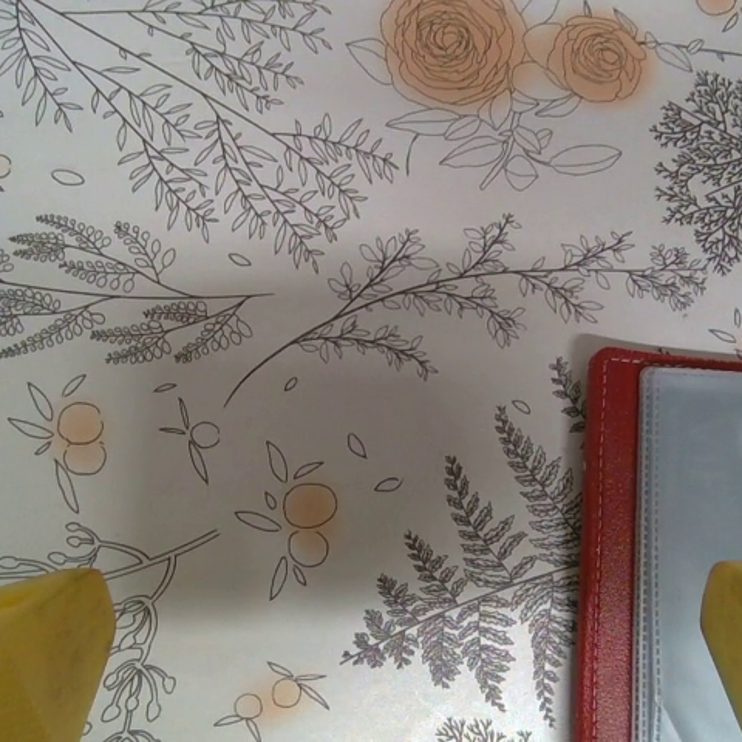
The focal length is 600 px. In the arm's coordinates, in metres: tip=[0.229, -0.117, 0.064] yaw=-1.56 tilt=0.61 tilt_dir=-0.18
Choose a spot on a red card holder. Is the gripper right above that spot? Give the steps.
Red card holder: pixel (603, 680)
Spot straight below the gripper: (380, 546)
Offset right in the image ≈ 0.053 m
Offset up in the image ≈ -0.033 m
Image right, in the arm's axes = (cos(yaw), sin(yaw)) = (cos(-1.56), sin(-1.56)) = (0.011, -1.000)
Image up, in the arm's axes = (-sin(yaw), cos(yaw)) = (1.000, 0.011)
Move = offset right × image right + offset up × image up = 0.053 × (0.011, -1.000) + (-0.033) × (1.000, 0.011) = (-0.032, -0.053) m
New position = tip + move = (0.229, -0.117) + (-0.032, -0.053) = (0.197, -0.170) m
Distance to move = √((-0.032)² + (-0.053)²) = 0.062 m
Lined up (within 0.02 m)? 0.062 ≥ 0.02, so no
